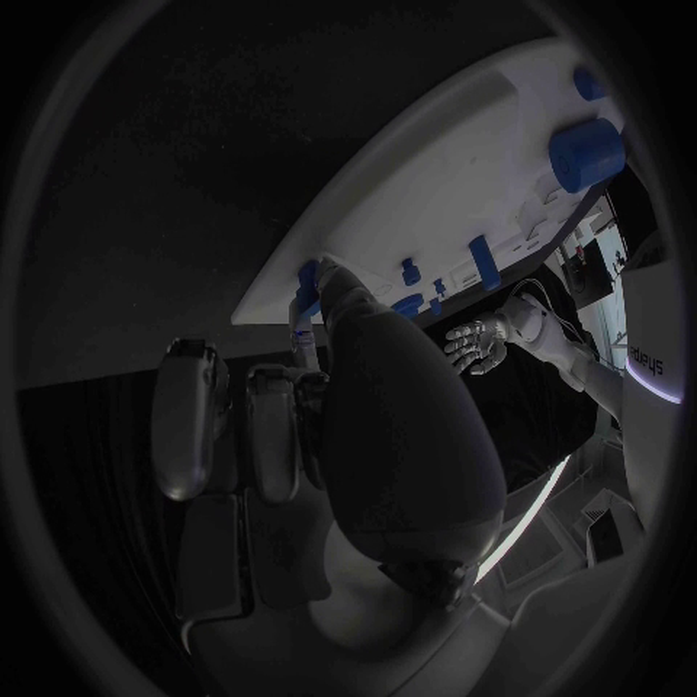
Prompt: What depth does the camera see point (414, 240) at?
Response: 4.6 inches

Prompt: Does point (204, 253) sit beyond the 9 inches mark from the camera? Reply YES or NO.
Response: NO

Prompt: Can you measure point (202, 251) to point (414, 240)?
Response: 5.1 inches

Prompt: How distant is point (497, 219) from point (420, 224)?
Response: 3.3 inches

